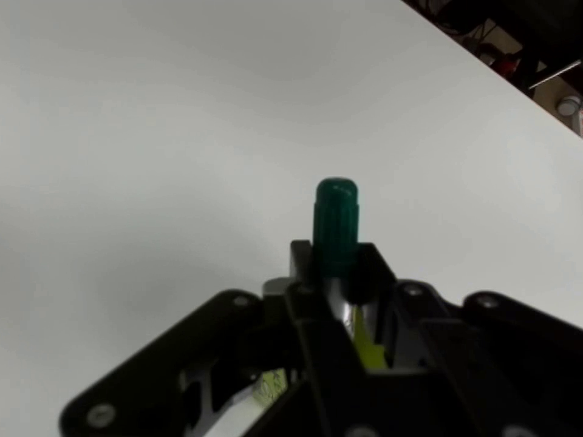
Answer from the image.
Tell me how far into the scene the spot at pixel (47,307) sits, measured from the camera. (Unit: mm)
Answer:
275 millimeters.
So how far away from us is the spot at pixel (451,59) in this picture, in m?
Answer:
0.471 meters.
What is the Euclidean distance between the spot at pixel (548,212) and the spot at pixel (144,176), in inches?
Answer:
15.9 inches.
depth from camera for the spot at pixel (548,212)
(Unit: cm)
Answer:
47.9 centimeters.
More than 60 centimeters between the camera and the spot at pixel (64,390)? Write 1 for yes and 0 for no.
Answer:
0
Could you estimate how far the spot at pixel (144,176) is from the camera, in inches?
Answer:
12.5 inches.
